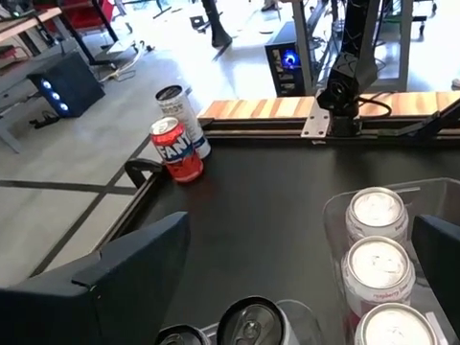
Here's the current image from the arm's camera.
the white-and-red can at (379, 273) lateral side relative to the gripper = right
the silver lid at (377, 204) lateral displacement from the fingertips = right 4.0 in
camera range to the silver lid at (377, 204) = 13.4 in
Hand cam up/down from the tool axis for the white-and-red can at (379, 273) = down
